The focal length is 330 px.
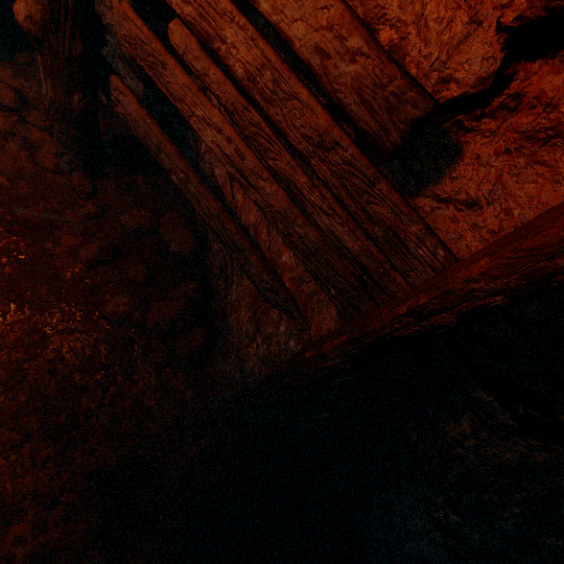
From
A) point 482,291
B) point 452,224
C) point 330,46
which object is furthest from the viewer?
point 452,224

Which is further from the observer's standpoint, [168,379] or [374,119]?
[168,379]

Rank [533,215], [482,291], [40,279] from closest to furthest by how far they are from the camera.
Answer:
1. [482,291]
2. [533,215]
3. [40,279]

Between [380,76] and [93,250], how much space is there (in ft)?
8.09

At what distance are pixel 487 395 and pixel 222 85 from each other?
1.92 m

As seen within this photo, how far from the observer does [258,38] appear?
1.41 m

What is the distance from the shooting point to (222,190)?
274 centimetres

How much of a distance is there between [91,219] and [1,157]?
883 millimetres

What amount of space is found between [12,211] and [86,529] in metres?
2.29

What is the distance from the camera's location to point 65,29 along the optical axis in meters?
2.03

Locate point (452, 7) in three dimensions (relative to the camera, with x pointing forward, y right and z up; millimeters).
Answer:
(1072, 568, 912)

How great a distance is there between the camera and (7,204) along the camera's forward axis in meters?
2.64

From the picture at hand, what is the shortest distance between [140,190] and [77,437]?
2152mm

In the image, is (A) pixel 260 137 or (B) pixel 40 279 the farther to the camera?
(B) pixel 40 279

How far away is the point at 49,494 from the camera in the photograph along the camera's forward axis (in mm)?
2075

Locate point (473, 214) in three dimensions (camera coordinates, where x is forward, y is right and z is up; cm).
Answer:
(124, 73, 26)

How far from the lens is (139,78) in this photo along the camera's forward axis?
305 cm

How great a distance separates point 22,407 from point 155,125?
206 cm

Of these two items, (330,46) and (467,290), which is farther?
(330,46)

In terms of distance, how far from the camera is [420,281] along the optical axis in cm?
140

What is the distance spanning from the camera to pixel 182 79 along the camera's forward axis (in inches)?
73.6

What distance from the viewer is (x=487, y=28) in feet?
3.38

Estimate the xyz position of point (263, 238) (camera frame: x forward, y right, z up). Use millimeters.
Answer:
(2411, -128, 316)
